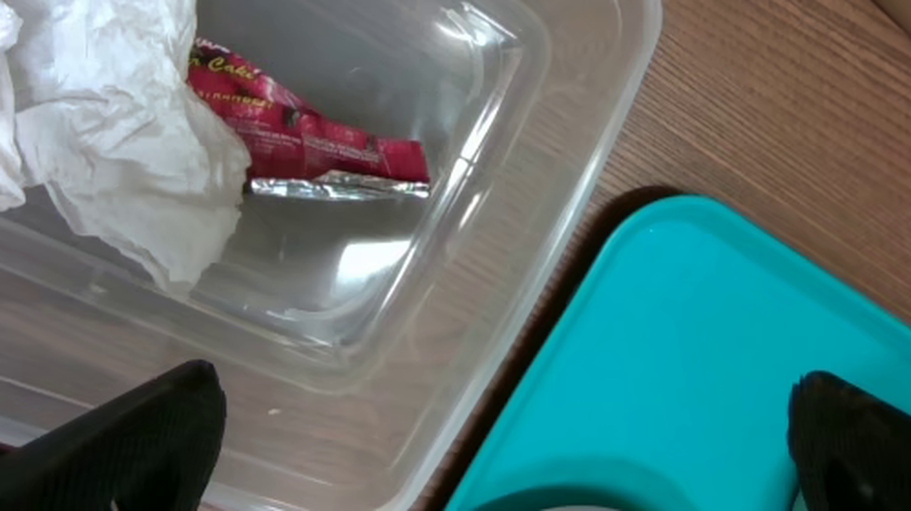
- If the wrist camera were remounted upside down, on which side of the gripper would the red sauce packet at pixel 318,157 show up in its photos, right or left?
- right
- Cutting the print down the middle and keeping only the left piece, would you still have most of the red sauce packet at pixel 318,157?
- yes
